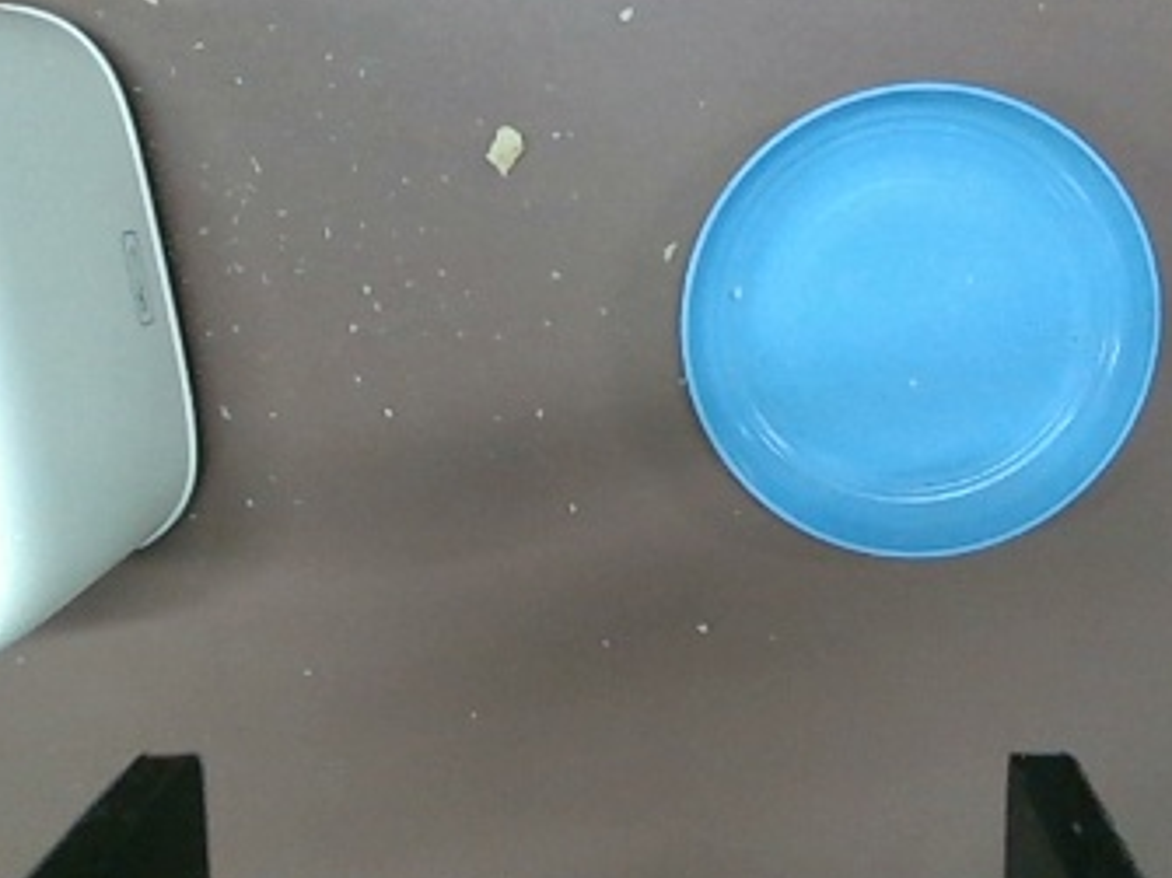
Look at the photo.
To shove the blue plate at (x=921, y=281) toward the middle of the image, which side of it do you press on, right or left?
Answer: right
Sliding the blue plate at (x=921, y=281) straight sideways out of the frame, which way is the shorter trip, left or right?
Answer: right
